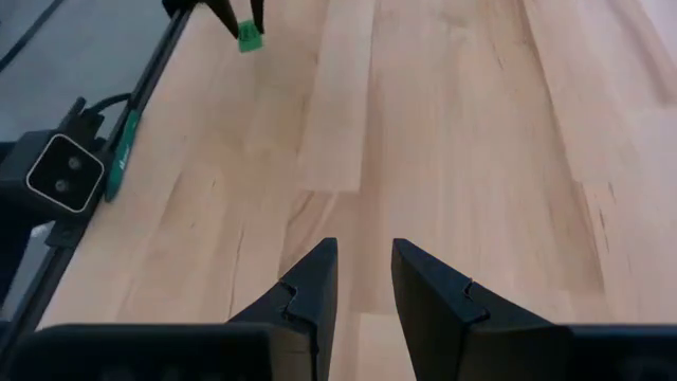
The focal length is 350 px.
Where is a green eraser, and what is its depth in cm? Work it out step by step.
Pixel: (250, 40)
Opposite edges: (247, 21), (251, 50)
Size in pixels = √((251 - 247)² + (50 - 21)²) = 29 px
True size ≈ 2.4 cm
Distance from the camera = focal length · true size / size in pixels = 350 · 2.4 / 29 = 29.0 cm
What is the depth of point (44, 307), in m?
0.216
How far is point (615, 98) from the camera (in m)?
0.249
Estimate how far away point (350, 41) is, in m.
0.313
